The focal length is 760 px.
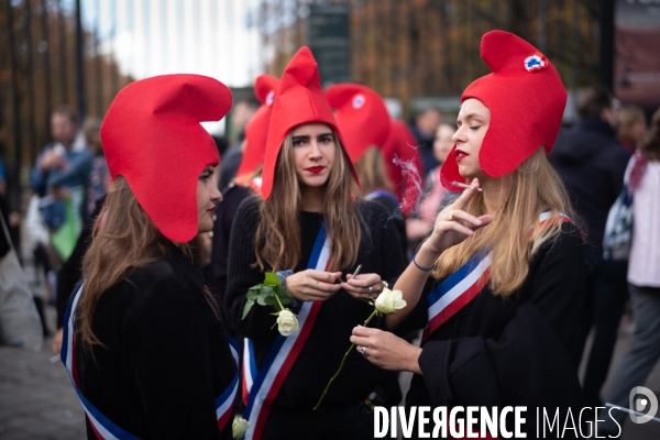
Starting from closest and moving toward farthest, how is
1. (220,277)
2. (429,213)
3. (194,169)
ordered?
(194,169), (220,277), (429,213)

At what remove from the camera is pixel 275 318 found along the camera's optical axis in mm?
2887

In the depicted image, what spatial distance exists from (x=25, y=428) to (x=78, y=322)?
3179mm

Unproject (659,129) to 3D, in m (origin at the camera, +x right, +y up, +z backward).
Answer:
(2.09, 0.58, -4.83)

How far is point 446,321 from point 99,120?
785cm

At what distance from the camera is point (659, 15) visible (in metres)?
7.35

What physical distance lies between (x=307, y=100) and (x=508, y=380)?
142cm

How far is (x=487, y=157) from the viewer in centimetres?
249

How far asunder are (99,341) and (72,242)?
19.9ft

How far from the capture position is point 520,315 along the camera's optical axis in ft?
7.53

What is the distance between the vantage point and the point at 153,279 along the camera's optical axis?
2.01 m

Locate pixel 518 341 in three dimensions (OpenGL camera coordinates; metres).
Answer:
(0.56, -0.36, -2.25)

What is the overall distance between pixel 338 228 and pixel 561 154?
308 cm

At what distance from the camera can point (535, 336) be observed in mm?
2246

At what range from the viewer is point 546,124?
254 cm

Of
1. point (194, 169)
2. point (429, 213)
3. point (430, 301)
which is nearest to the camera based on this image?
point (194, 169)

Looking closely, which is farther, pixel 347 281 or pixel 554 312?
pixel 347 281

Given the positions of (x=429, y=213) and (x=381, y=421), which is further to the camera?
(x=429, y=213)

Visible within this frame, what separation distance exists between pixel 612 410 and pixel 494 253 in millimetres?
2396

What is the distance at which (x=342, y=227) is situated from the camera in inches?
118

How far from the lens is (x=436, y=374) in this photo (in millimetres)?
2312

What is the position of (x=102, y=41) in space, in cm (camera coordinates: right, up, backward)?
(-285, 225, -956)
